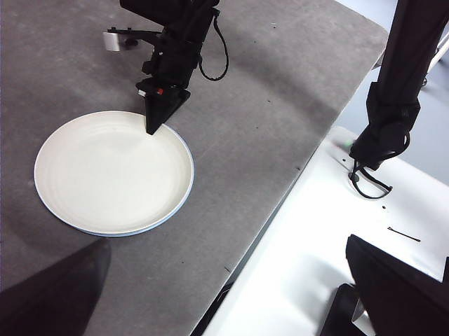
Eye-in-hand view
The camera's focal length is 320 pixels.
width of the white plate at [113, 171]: 0.214 meters
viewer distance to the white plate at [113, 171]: 0.468 meters
